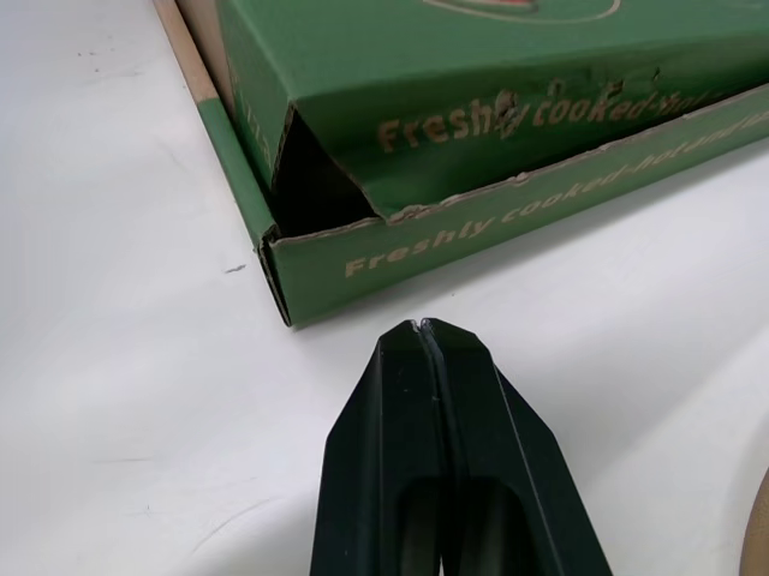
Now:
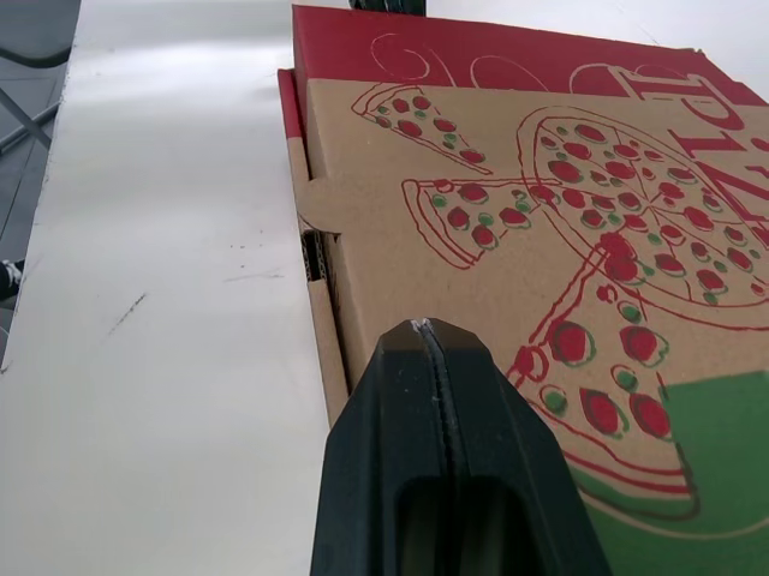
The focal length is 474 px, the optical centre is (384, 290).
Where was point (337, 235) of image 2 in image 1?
moved
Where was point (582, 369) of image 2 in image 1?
out of view
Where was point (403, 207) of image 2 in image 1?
out of view
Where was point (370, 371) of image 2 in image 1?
on the gripper
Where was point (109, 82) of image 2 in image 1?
out of view
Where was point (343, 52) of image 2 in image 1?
out of view
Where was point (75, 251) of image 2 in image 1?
out of view
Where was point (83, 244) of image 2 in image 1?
out of view
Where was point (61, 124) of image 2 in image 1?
out of view
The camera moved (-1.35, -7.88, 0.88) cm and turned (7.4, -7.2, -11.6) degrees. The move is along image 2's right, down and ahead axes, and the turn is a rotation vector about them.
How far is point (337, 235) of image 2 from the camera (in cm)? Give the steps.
In image 1: it moved, so can't triangulate
Depth ≈ 12.2 cm
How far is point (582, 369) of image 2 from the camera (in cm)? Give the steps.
In image 1: out of view, so can't triangulate
Depth ≈ 10.6 cm
